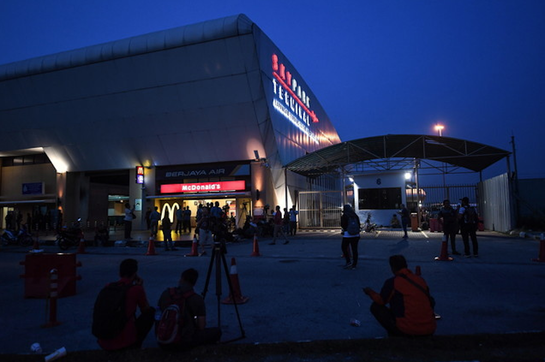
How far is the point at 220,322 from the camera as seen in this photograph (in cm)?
511

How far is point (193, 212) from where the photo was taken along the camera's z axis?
90.7 ft

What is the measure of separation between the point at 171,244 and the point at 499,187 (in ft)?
55.5

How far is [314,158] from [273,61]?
6657mm

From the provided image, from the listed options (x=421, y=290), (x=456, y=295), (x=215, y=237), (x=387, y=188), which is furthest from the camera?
(x=387, y=188)

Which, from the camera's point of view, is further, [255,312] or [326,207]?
[326,207]

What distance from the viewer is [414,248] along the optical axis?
13.0 m

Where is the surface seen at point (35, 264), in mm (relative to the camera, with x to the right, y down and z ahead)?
(-4771, 1680, 7145)

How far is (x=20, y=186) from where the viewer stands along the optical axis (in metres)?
31.2

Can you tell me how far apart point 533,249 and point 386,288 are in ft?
36.7

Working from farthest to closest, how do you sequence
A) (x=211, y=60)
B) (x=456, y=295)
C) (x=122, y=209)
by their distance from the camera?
(x=122, y=209) → (x=211, y=60) → (x=456, y=295)

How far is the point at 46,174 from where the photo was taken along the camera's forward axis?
30.2m

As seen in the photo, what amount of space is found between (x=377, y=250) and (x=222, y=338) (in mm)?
9428

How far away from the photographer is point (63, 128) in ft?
83.8

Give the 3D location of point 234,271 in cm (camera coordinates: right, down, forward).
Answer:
(-66, 155, 609)

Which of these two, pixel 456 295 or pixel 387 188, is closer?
pixel 456 295

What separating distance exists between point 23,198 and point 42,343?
32438 mm

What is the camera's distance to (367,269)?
9.10 m

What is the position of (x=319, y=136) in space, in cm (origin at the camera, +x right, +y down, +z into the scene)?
(478, -453, 3597)

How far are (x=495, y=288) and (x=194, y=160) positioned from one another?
68.4 feet

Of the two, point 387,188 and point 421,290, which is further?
point 387,188

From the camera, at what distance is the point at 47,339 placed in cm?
459

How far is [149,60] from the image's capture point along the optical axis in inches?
828
